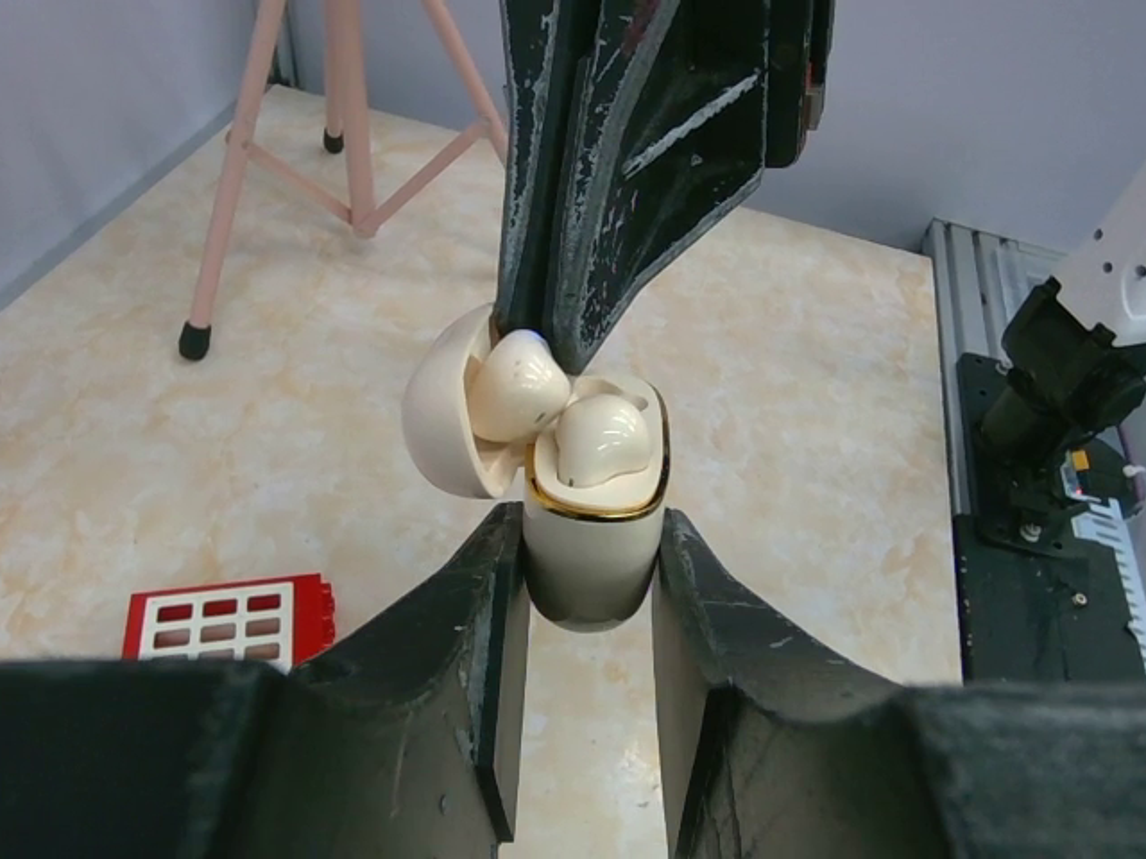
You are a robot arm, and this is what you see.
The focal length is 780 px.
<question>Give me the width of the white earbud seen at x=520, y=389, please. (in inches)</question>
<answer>0.7 inches</answer>
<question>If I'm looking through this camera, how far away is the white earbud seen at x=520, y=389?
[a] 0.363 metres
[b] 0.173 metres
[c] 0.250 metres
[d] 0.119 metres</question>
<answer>[d]</answer>
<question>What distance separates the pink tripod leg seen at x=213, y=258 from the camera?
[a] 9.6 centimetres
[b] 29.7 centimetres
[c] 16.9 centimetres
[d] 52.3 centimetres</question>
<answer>[d]</answer>
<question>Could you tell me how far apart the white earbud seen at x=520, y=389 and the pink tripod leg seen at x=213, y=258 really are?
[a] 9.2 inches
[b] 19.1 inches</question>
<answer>[b]</answer>
